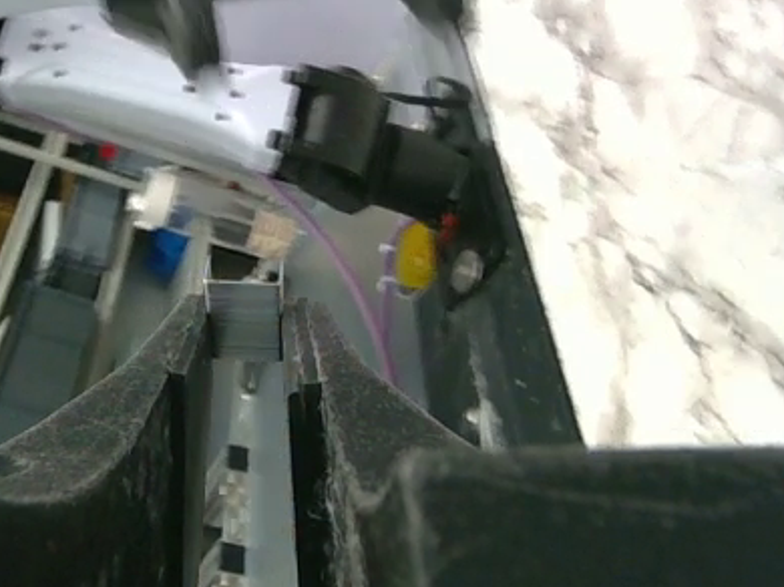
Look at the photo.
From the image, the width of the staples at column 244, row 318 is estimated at 0.5 inches.
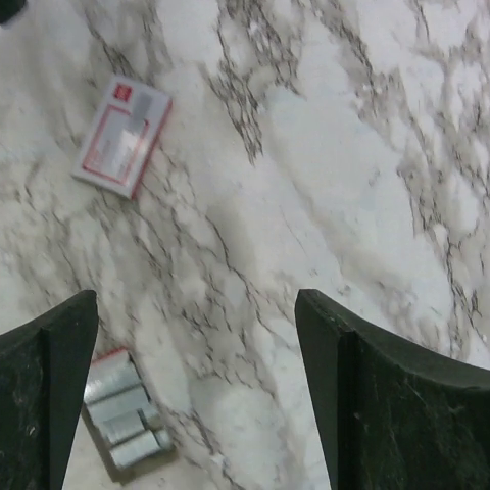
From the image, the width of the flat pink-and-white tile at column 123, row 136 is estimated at 1.6 inches.
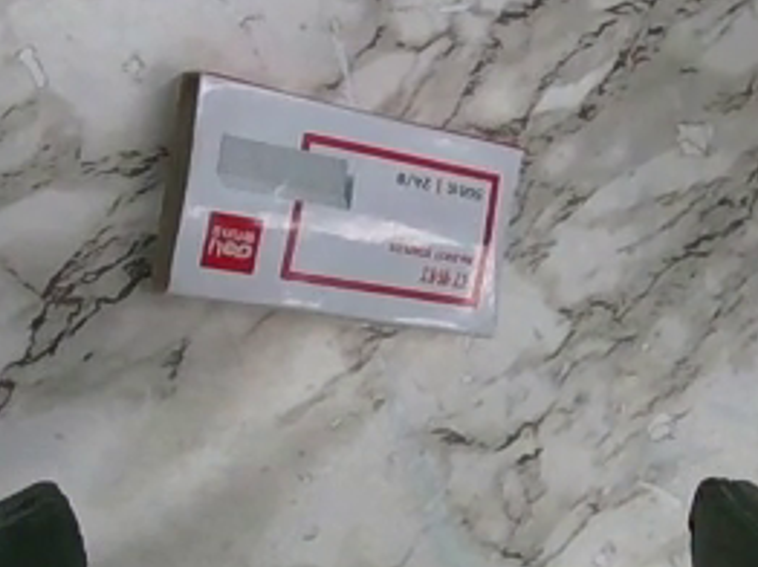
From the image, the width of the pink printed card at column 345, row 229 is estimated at 1.5 inches.
